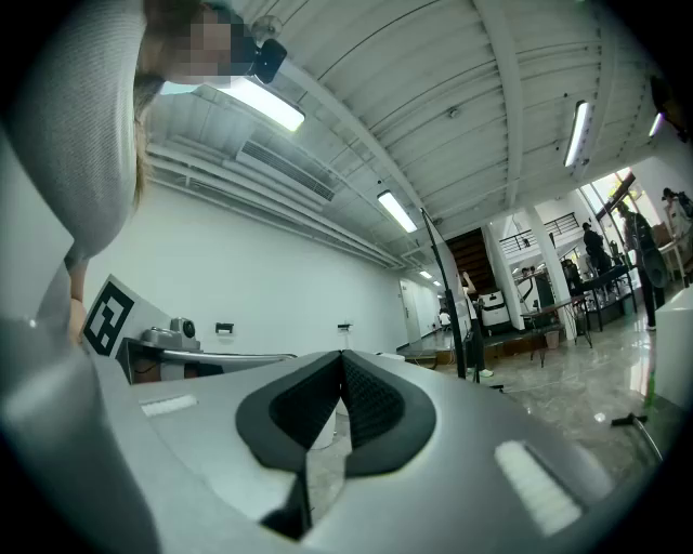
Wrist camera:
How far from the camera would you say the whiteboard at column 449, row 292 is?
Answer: I'd estimate 0.8 metres.
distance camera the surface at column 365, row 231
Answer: 3.2 metres from the camera.
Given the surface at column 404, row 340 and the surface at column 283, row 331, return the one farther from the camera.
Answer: The surface at column 404, row 340, it's more distant.
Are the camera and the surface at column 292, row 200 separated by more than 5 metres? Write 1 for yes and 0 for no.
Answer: 0
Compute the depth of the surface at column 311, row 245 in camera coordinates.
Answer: It's about 2.6 metres away.
